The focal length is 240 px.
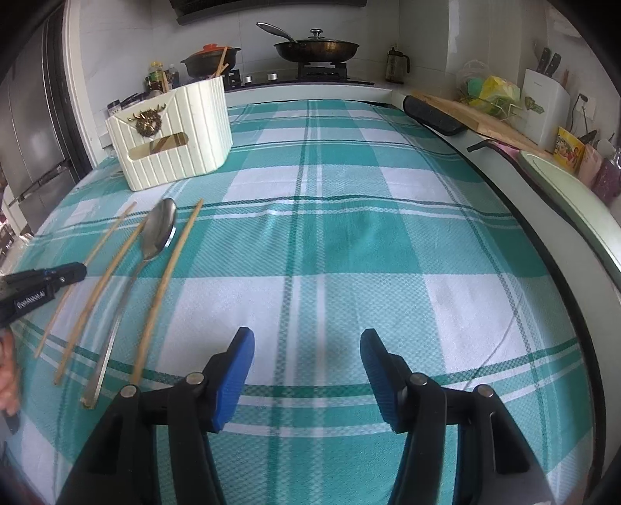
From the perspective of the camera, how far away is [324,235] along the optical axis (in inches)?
7.56

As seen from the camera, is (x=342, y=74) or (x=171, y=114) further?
(x=342, y=74)

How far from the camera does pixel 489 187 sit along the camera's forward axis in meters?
0.255

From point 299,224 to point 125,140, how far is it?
10.42 inches

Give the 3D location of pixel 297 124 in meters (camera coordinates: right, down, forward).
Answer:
(-0.017, -0.281, 0.406)

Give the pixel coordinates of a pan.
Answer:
(316,48)

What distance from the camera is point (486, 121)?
0.271m

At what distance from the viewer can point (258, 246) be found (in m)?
0.187

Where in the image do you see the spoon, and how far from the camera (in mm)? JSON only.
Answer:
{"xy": [155, 232], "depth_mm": 185}

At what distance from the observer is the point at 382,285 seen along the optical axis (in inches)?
6.22

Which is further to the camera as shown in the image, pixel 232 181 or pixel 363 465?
pixel 232 181

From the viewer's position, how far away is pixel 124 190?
285 millimetres

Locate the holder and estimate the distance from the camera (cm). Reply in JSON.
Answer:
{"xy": [174, 136], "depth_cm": 23.0}

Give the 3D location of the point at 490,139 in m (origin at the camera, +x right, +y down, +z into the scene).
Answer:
(0.275, -0.193, 0.237)

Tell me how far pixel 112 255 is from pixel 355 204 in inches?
10.05

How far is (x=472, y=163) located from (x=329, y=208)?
0.274 metres

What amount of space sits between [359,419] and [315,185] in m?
0.218

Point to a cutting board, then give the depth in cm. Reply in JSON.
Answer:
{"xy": [477, 116], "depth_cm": 29.2}

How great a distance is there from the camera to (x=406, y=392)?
6.9 centimetres

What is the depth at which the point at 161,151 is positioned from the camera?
242 mm

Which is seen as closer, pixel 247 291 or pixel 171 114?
pixel 247 291
